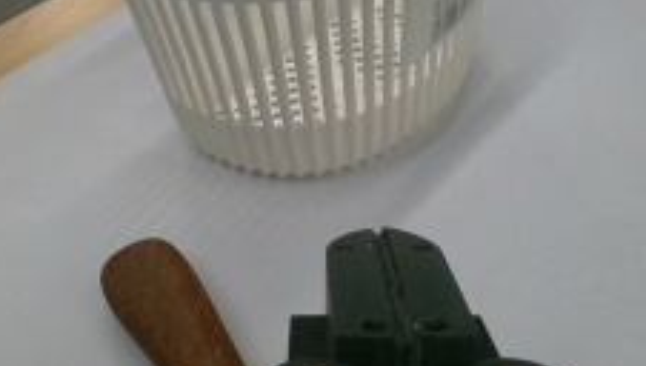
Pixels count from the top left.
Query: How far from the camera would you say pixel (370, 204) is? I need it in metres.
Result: 0.25 m.
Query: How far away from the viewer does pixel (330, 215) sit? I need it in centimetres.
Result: It's 24 cm away.
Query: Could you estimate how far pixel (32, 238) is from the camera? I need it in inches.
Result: I'd say 10 in.
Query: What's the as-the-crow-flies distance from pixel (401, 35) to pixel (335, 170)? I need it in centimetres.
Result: About 6 cm apart.
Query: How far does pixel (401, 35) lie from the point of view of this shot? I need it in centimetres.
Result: Around 22 cm.
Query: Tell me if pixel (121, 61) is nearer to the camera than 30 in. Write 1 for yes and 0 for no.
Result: 1
